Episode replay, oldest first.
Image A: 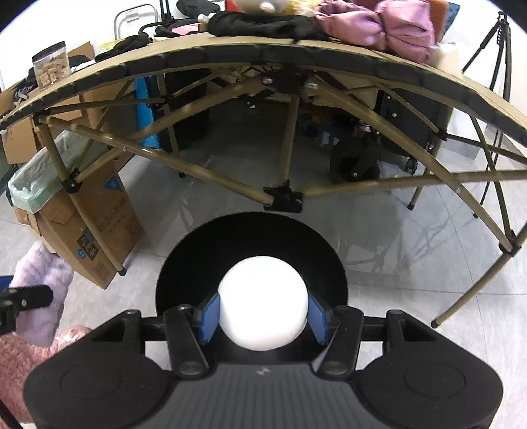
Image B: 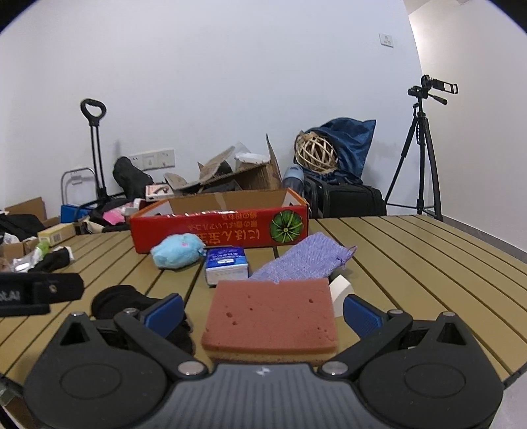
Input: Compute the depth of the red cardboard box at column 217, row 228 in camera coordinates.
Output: 41.2cm.
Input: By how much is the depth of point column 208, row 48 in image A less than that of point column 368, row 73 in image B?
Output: 88.4cm.
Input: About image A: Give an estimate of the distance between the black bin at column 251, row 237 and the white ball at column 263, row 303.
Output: 23.8cm.
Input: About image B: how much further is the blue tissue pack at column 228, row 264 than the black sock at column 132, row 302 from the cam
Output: 7.6cm.
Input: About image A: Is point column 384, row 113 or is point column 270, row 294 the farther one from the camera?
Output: Point column 384, row 113.
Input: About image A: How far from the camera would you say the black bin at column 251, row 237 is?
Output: 35.4cm.
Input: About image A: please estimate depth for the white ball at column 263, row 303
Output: 11.9cm.
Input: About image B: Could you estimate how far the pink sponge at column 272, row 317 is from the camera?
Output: 17.8cm.
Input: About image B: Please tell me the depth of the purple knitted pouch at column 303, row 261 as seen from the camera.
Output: 27.7cm.
